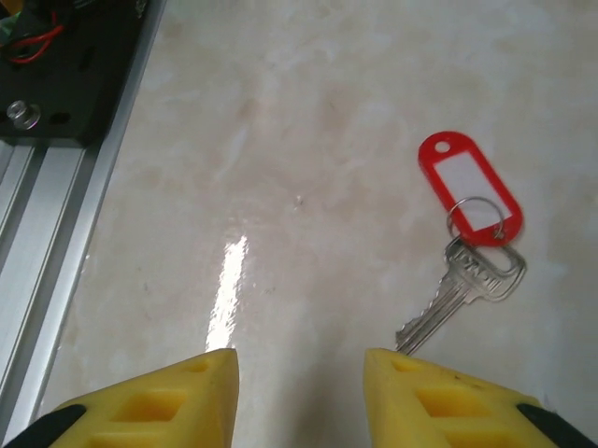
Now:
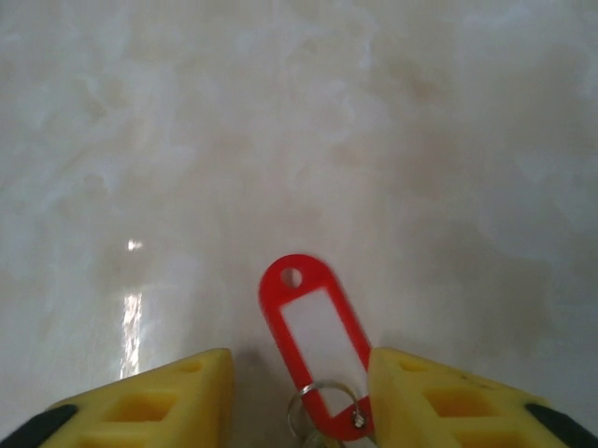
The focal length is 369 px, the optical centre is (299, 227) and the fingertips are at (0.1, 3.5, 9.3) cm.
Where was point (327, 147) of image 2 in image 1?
[491, 40]
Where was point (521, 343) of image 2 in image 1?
out of view
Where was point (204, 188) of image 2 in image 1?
[395, 63]
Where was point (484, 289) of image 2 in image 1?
out of view
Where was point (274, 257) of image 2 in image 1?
[430, 132]
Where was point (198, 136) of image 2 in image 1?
[394, 30]
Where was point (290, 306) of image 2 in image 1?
[440, 164]
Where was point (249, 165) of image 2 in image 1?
[429, 53]
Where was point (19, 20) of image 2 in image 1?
out of view
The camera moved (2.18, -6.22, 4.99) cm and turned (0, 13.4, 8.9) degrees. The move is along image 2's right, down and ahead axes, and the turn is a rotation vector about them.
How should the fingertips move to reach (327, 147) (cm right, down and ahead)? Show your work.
Match in image 1: (491, 40)
Lens distortion: small
Corrected for the turn = (491, 40) rotated by (0, -13.4, -8.9) degrees = (364, 36)
Shift in y = 36 − 147 = -111 px
Pixels from centre = 36 − 227 = -191 px
Depth = (focal length × move down − pixels from centre × move ahead) / shift = (369 × (-6.22) − (-191) × 4.99) / (-111) = (-2295.18 − (-953.09)) / (-111) = -1342.09 / (-111) = 12.1 cm
Right of the camera = (x − centre x) × depth / focal length = (327 − 299) × 12.1 / 369 = 0.9 cm
Down from the camera = (y − centre y) × depth / focal length = (147 − 227) × 12.1 / 369 = -2.6 cm
Offset = (right, down, depth) − fingertips = (0.9, -2.6, 12.1) − (0.1, 3.5, 9.3) = (0.8, -6.1, 2.8) cm
If I closed now, would that point be between the fingertips? no
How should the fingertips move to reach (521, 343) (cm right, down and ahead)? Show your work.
Match in image 1: out of view, so can't triangulate
Estimated depth ≈ 9.9 cm
Right of the camera ≈ 6.1 cm
Down from the camera ≈ 3.2 cm
Offset = (right, down, depth) − fingertips = (6.1, 3.2, 9.9) − (0.1, 3.5, 9.3) = (6.0, -0.3, 0.6) cm
If I closed now, would that point be between the fingertips? no
